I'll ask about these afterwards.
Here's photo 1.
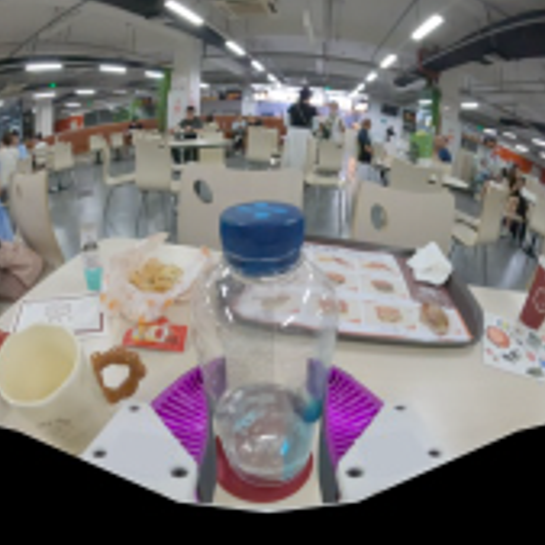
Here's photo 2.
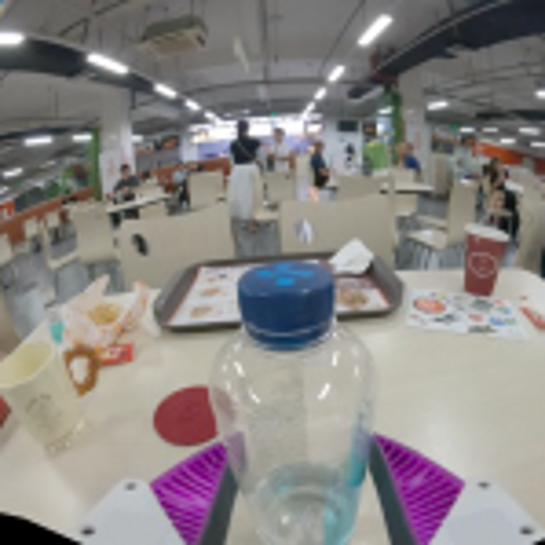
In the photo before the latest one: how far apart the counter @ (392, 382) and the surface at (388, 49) 22.4 ft.
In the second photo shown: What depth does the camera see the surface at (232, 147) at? 13.3 ft.
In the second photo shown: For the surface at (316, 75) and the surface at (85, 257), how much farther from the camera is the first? 13.3 ft.
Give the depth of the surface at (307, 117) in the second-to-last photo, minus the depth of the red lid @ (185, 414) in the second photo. 10.5 ft.
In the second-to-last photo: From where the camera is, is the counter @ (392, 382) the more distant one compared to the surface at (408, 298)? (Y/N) N.
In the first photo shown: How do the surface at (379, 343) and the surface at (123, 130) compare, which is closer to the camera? The surface at (379, 343).
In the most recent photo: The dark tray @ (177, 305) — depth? 1.8 ft.
